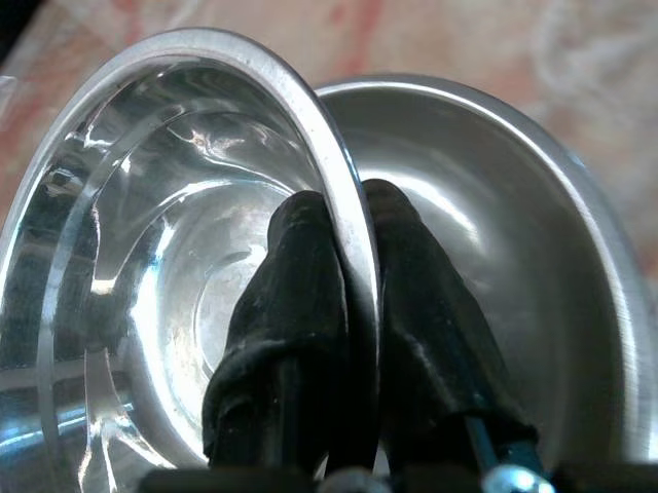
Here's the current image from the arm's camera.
estimated 3D distance, the surface at x=200, y=72 to the surface at x=63, y=200: 7.7 cm
3D dist the surface at x=351, y=82 to the surface at x=167, y=138: 6.9 cm
the surface at x=200, y=72 depth: 10.2 cm
proximity winner the surface at x=252, y=249 vs the surface at x=351, y=82: the surface at x=252, y=249
foreground pick, the surface at x=85, y=307 vs the surface at x=293, y=183: the surface at x=293, y=183
estimated depth of the surface at x=167, y=138: 13.4 cm
d(the surface at x=293, y=183, the surface at x=252, y=249): 2.8 cm
